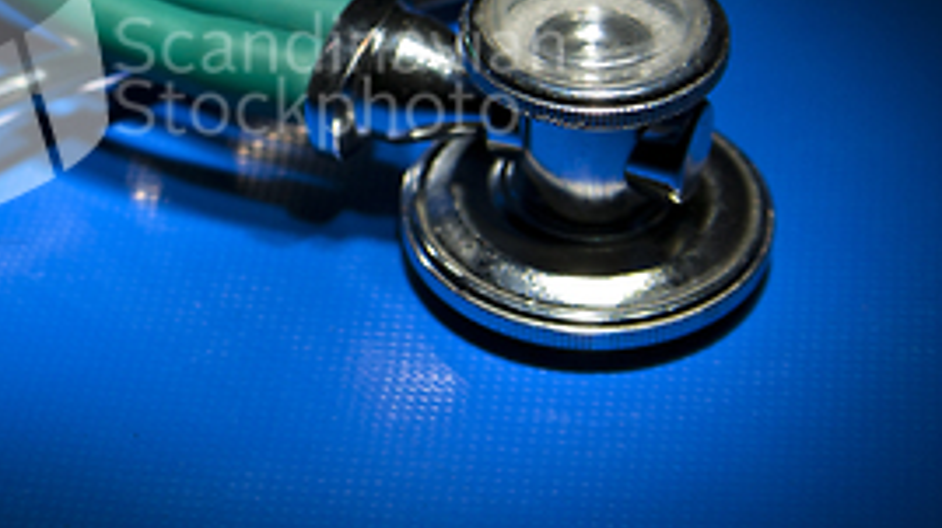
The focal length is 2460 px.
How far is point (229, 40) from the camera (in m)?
0.31
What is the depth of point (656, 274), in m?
0.30
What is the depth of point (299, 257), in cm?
31.4
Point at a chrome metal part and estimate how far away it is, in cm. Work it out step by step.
Pixel: (590, 267)
Opposite edges: (404, 243), (765, 264)
Size in pixels = sqrt((765 - 404)^2 + (264 - 243)^2) = 362 px
Actual size ≈ 4.4 cm
Distance = focal length * actual size / size in pixels = 2460 * 4.4 / 362 = 29.9 cm
